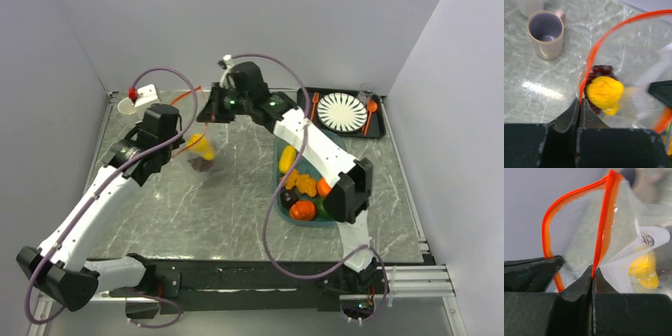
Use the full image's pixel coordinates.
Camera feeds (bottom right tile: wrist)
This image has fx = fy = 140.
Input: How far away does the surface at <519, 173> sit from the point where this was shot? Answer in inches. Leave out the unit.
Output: 17.7
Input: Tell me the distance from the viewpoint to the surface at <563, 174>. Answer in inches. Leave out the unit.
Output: 20.3
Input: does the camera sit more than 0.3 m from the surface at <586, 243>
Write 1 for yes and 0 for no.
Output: 1
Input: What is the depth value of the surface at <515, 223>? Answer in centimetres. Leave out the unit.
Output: 53.5
